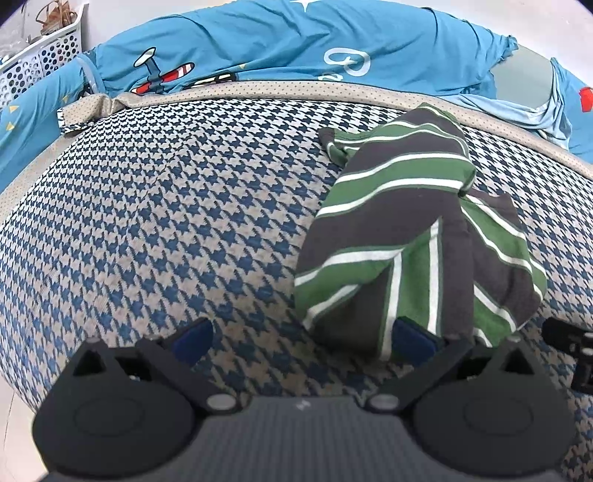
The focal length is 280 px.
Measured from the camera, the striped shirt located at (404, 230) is seventeen centimetres away.
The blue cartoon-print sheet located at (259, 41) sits thirty-six centimetres from the camera.
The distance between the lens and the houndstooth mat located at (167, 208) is twenty-six centimetres.
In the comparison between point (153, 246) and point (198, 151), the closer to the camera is point (153, 246).
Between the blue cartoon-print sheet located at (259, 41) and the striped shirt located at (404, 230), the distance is forty-one centimetres.
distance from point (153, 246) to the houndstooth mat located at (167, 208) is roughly five centimetres
